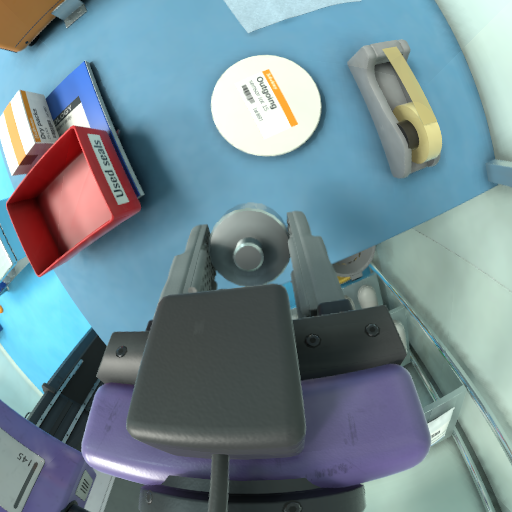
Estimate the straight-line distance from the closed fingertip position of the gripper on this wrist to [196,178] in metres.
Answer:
0.153

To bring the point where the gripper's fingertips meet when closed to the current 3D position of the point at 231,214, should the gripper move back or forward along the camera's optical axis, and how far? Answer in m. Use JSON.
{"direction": "back", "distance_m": 0.022}

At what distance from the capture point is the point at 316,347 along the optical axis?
0.065 meters

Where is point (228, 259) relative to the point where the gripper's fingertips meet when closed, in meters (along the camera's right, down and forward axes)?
(-0.012, 0.014, -0.013)

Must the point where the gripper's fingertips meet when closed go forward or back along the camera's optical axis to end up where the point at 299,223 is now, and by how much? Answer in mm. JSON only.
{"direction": "back", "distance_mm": 24}

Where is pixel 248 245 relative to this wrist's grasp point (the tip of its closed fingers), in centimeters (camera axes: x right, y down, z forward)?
(0.0, 0.7, -2.9)

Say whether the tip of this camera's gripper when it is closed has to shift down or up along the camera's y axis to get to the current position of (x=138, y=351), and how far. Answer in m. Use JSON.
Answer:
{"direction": "down", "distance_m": 0.043}

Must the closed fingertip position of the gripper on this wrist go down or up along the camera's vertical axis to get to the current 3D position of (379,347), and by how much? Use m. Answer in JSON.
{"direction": "down", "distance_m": 0.037}

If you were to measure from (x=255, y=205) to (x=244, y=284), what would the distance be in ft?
0.154

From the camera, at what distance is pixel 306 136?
242 mm

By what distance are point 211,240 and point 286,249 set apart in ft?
0.140

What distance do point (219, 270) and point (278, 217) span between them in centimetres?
4.6

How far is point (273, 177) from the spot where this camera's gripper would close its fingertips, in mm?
139

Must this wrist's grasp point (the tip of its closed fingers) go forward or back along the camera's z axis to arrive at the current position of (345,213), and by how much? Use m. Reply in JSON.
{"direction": "forward", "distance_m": 0.127}

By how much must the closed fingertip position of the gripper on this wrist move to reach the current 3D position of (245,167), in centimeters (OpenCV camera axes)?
(-0.8, -8.6, 11.1)

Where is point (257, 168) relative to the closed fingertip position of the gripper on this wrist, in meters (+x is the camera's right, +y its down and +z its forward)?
(0.005, -0.085, 0.111)

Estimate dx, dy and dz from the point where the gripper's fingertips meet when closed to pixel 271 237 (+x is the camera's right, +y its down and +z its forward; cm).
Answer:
(1.2, 0.2, -1.9)

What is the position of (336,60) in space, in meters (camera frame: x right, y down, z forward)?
(0.091, -0.222, 0.217)

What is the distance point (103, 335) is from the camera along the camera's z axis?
368 mm

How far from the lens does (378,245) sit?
1.092 metres
